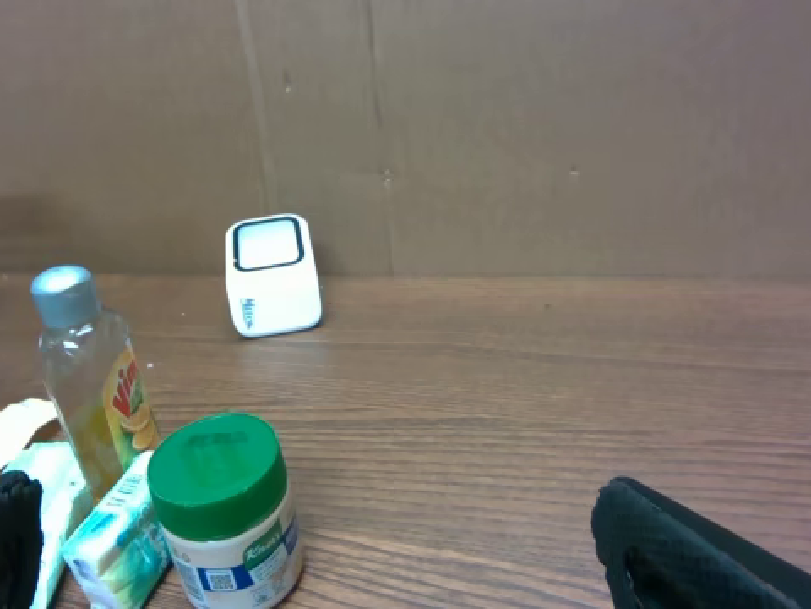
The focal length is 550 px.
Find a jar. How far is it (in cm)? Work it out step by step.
Pixel: (217, 467)
Endpoints: (162, 531), (292, 499)
Span in the image = √((292 − 162)² + (531 − 499)²) = 134 px
Physical span ≈ 6.2 cm
Distance from the camera = focal length × physical span / span in the image = 550 × 6.2 / 134 = 25.4 cm
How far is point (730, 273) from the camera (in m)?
0.542
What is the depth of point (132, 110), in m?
0.673
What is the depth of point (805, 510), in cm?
29.5
